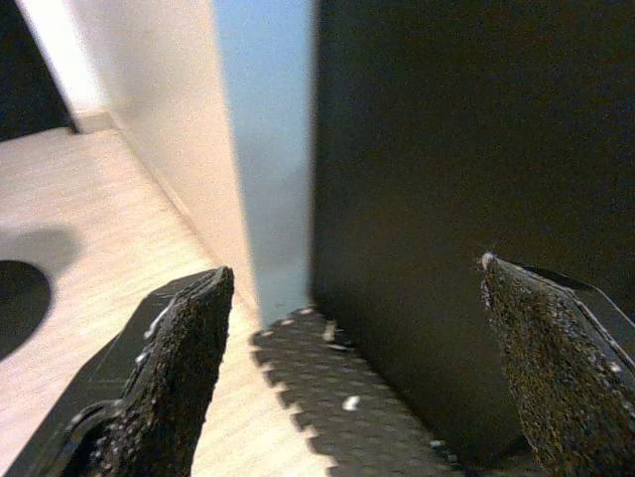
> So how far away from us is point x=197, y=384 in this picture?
Close to 8.2 centimeters.
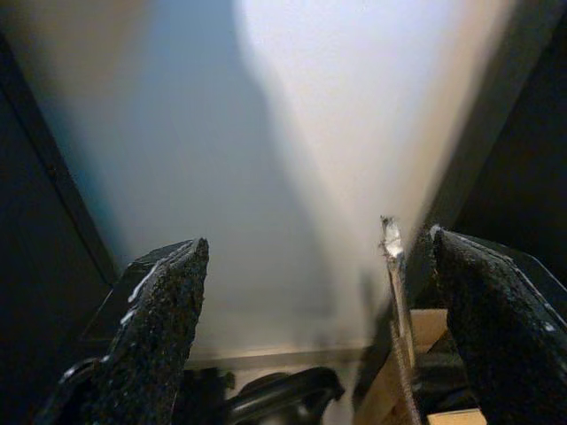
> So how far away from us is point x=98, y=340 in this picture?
Close to 6.2 centimeters.
